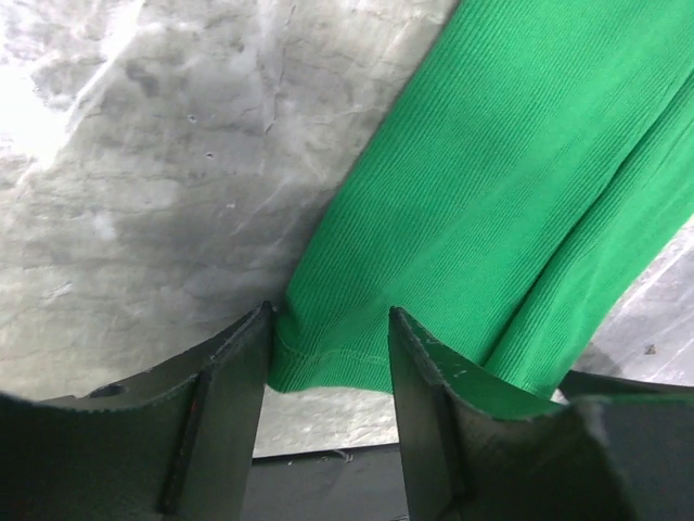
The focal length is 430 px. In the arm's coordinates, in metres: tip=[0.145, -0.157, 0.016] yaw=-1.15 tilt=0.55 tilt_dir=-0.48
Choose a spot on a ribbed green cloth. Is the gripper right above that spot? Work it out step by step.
Ribbed green cloth: at (524, 179)
Where the gripper would land: (328, 313)
Error right in the image ≈ 0.079 m
Error up in the image ≈ 0.038 m
Image right, in the arm's axes = (cos(yaw), sin(yaw)) = (cos(-1.15), sin(-1.15)) = (0.408, -0.913)
Image up, in the arm's axes = (-sin(yaw), cos(yaw)) = (0.913, 0.408)
Move = error right × image right + error up × image up = 0.079 × (0.408, -0.913) + 0.038 × (0.913, 0.408) = (0.067, -0.057) m
Goal = tip + move = (0.145, -0.157) + (0.067, -0.057) = (0.212, -0.214) m
Length of the move = √(0.067² + (-0.057)²) = 0.088 m
Lined up (within 0.02 m)? 0.088 ≥ 0.02, so no
